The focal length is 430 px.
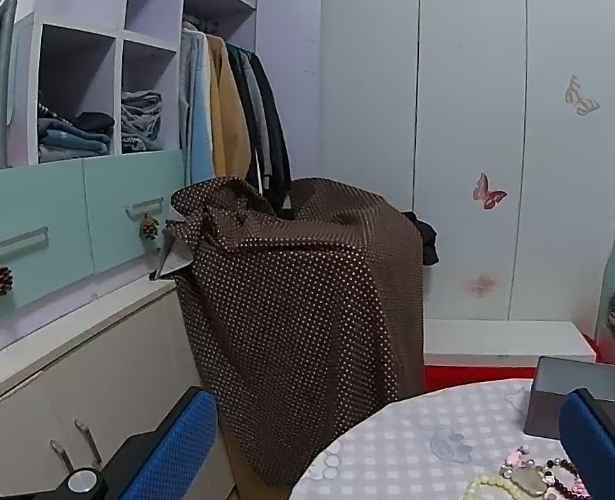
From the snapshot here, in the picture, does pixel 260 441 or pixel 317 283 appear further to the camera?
pixel 260 441

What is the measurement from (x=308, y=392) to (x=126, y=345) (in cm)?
41.8

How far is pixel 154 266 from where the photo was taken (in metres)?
0.996

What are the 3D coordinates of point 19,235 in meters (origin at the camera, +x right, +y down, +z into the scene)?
(-0.525, -0.032, 0.645)

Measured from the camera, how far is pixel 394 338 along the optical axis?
0.944m

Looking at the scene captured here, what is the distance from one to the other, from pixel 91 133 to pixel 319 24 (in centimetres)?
98.0

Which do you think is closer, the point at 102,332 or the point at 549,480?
the point at 549,480

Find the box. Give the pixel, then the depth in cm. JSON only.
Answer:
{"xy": [547, 413], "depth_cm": 42.2}

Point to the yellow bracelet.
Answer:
(494, 498)

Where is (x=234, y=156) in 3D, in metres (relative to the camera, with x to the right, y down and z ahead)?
(-0.213, -0.267, 1.203)

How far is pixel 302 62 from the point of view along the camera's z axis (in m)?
1.484

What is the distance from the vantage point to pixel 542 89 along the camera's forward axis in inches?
51.23

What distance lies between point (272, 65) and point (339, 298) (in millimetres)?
1022

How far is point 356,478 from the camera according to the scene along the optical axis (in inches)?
16.41

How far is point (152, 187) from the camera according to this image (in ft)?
3.297

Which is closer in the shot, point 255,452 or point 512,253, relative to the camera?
point 255,452

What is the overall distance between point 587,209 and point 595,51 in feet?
2.027

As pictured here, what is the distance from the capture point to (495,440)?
0.446 metres

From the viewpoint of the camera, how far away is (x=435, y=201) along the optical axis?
151.7 cm
